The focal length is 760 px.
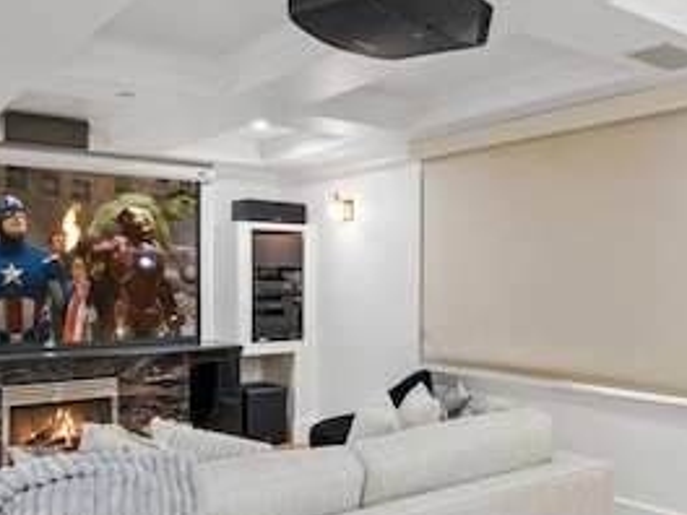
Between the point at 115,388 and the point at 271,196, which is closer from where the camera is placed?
the point at 115,388

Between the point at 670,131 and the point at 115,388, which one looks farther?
the point at 115,388

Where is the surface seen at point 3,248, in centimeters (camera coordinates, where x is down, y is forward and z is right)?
(-6, 551, -232)

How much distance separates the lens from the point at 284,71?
370cm

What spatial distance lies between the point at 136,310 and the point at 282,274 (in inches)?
47.3

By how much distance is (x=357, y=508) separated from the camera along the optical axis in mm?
2557

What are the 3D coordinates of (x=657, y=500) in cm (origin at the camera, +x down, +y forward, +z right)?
(128, 386, 165)

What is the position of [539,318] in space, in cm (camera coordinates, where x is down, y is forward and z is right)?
(37, 447, 118)

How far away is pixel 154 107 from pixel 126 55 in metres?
0.69

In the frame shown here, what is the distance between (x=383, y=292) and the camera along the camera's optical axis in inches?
234

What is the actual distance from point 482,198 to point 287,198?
8.40 ft

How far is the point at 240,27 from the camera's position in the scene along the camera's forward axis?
3.64 meters

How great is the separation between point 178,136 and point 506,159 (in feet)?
7.25

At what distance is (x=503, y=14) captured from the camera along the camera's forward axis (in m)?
2.80

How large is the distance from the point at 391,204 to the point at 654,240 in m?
2.39

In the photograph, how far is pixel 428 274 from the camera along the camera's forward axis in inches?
212

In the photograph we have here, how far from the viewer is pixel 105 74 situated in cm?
391

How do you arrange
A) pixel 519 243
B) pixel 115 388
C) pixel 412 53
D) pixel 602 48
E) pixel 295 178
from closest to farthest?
1. pixel 412 53
2. pixel 602 48
3. pixel 519 243
4. pixel 115 388
5. pixel 295 178

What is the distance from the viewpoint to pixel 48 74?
3839 mm

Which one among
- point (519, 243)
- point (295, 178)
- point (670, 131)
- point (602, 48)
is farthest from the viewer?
point (295, 178)

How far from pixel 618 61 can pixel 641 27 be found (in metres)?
0.48

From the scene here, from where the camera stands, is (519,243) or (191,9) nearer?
(191,9)

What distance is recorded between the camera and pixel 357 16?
2.09 metres
